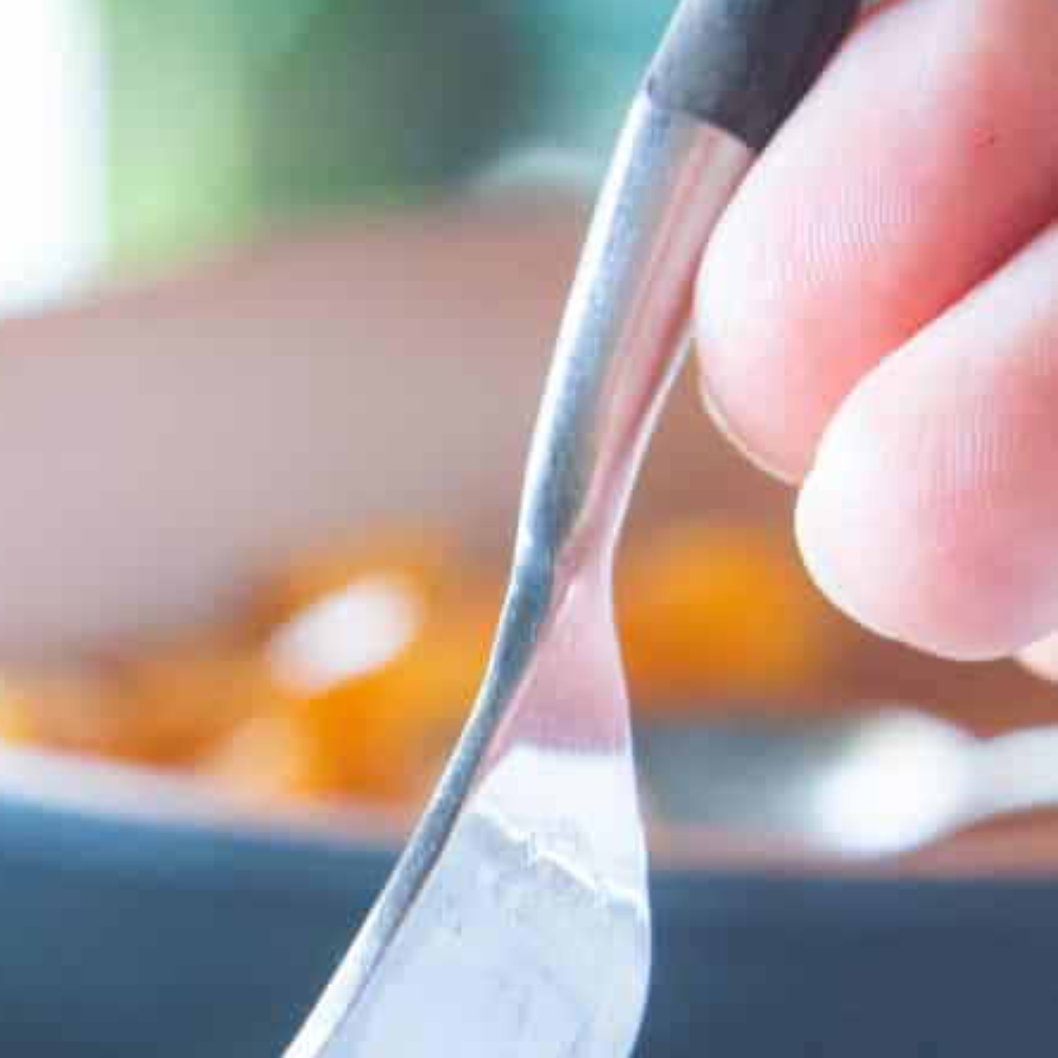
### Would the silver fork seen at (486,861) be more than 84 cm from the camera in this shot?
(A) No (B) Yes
(A)

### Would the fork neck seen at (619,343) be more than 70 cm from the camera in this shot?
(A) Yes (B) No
(B)

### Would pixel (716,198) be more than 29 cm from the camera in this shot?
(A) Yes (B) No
(A)

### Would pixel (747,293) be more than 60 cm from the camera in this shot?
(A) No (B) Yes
(A)

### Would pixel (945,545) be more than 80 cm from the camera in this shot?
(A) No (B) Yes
(A)

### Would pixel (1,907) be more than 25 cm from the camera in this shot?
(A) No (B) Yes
(B)

